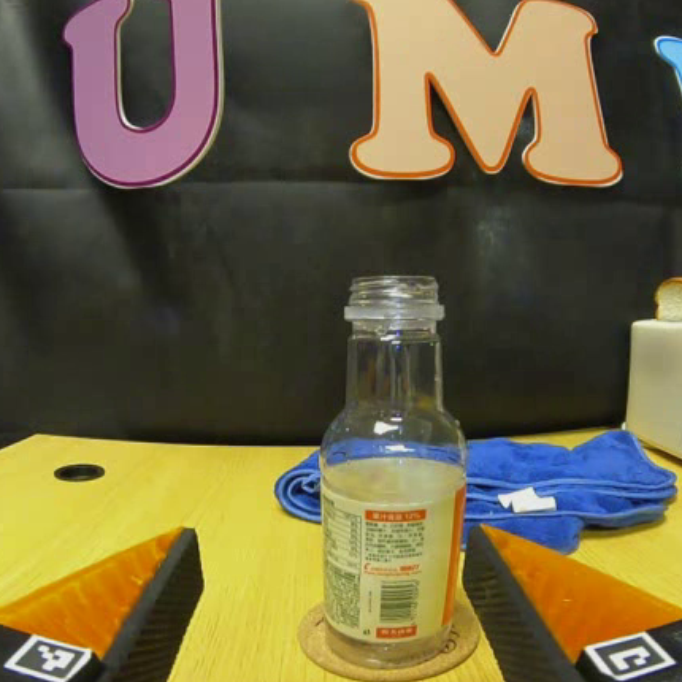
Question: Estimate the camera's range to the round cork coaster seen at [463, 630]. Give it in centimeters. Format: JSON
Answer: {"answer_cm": 20.5}

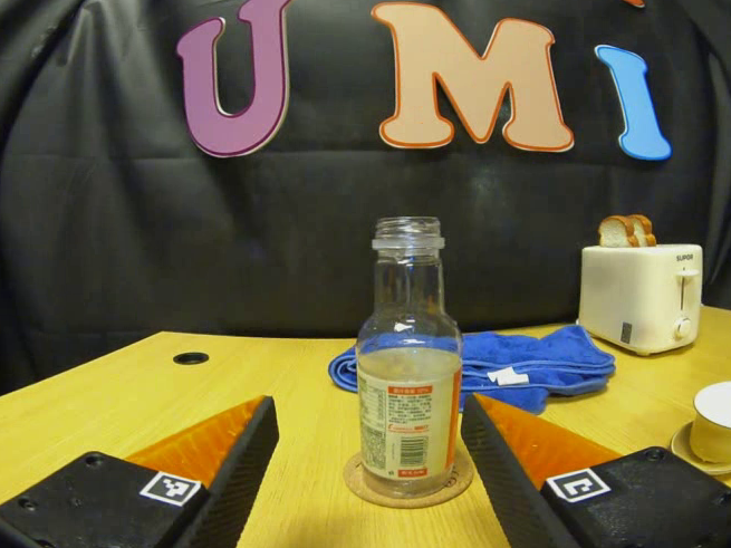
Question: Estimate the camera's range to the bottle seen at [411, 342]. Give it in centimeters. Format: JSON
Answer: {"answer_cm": 17.5}

